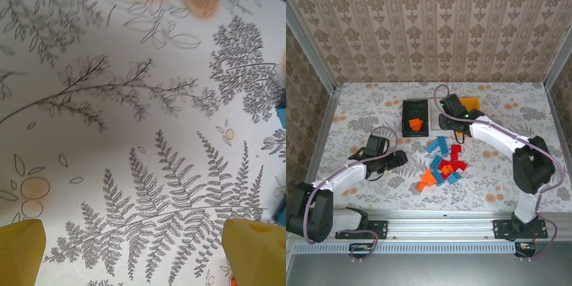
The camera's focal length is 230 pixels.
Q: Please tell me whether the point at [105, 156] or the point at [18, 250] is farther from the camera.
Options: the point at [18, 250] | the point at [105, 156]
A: the point at [105, 156]
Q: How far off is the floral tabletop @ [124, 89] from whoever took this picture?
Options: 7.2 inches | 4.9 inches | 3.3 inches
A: 4.9 inches
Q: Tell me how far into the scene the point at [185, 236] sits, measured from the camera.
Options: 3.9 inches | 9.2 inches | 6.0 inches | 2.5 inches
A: 6.0 inches
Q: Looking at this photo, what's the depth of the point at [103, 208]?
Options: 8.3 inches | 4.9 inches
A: 4.9 inches
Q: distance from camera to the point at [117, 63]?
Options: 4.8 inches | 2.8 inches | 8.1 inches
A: 4.8 inches
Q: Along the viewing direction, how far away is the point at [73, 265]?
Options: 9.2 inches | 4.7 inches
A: 4.7 inches
